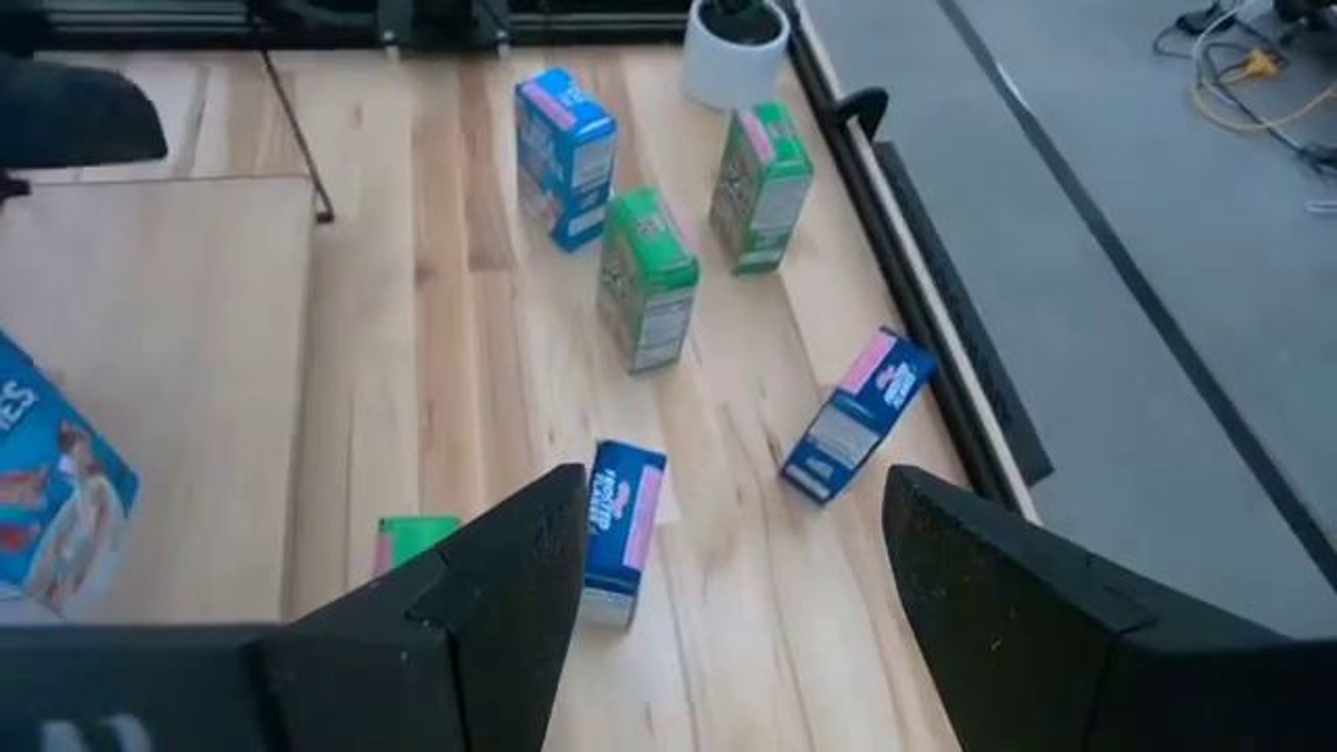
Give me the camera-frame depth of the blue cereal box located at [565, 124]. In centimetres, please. About 48.5 centimetres from the camera.
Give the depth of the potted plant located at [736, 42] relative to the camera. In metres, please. The potted plant located at [736, 42] sits about 0.664 metres away.
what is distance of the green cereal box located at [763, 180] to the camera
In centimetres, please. Roughly 50.1 centimetres.
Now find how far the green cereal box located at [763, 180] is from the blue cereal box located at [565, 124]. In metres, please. My estimate is 0.150 metres.
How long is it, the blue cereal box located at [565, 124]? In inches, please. Roughly 5.5 inches at its longest.
